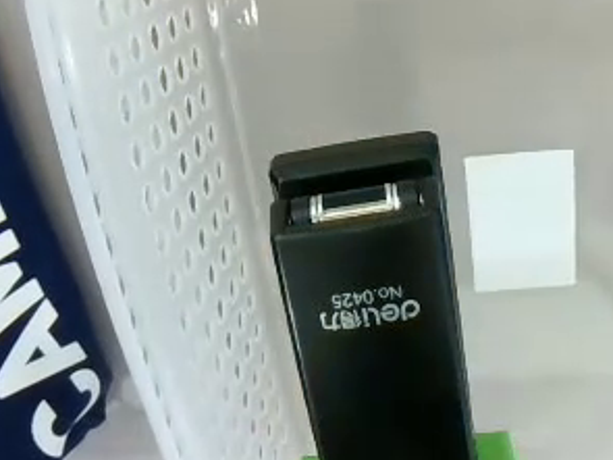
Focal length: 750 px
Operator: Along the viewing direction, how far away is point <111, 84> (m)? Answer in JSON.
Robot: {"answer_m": 0.175}
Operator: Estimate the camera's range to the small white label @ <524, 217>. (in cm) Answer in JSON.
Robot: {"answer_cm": 23.9}
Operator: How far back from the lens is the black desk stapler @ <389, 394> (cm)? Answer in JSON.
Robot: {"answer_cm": 11.9}
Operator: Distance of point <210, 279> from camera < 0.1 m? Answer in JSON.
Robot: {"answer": false}
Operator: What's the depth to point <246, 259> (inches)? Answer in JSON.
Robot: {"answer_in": 9.9}
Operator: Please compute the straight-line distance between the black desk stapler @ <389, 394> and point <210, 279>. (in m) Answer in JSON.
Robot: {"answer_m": 0.116}
